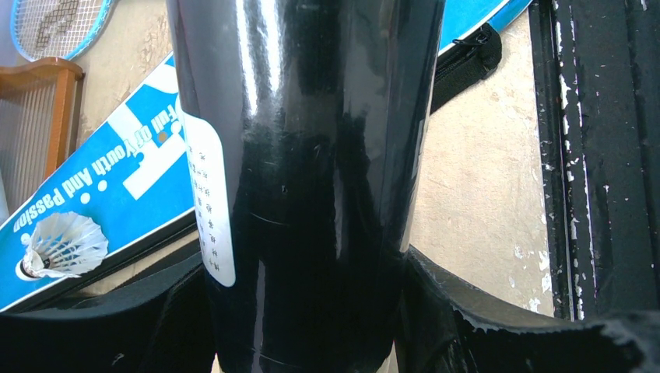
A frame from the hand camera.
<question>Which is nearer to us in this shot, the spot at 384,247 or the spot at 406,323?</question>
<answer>spot at 384,247</answer>
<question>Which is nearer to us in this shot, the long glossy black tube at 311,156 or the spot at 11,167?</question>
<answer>long glossy black tube at 311,156</answer>
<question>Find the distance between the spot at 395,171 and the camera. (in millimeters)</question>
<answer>75</answer>
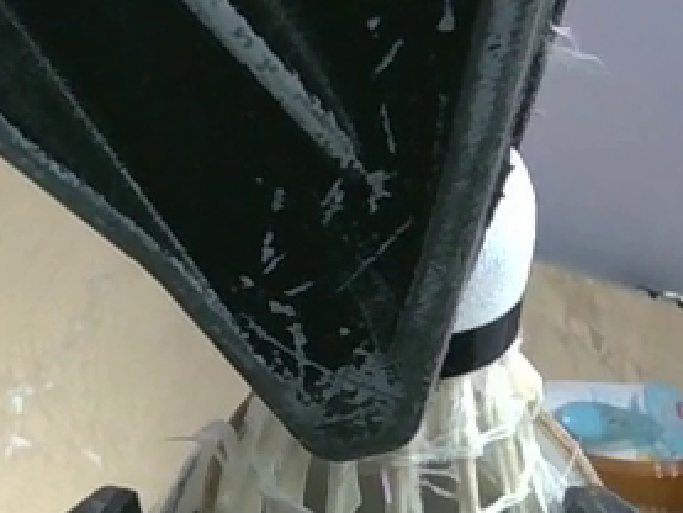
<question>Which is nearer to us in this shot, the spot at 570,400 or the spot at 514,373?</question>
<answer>spot at 514,373</answer>
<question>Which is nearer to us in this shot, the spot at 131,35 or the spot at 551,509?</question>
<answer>spot at 131,35</answer>
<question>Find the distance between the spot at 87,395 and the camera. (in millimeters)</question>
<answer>561</answer>
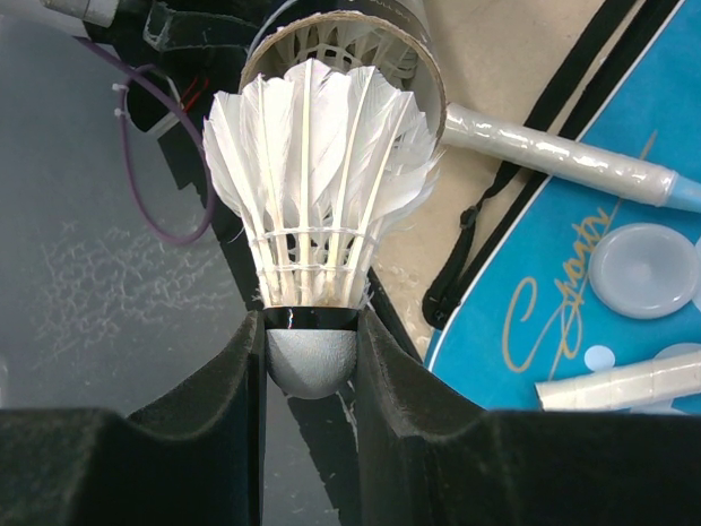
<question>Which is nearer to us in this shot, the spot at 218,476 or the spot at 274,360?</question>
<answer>spot at 218,476</answer>
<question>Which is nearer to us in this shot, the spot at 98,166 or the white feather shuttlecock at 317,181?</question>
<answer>white feather shuttlecock at 317,181</answer>
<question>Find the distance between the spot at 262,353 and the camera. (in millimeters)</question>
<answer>117</answer>
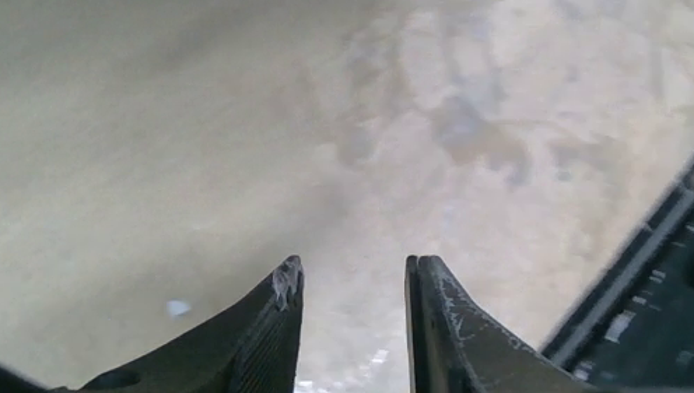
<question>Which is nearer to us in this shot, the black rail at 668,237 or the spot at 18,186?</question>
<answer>spot at 18,186</answer>
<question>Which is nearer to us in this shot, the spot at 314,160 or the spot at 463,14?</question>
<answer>spot at 314,160</answer>
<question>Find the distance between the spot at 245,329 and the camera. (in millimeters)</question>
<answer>102</answer>
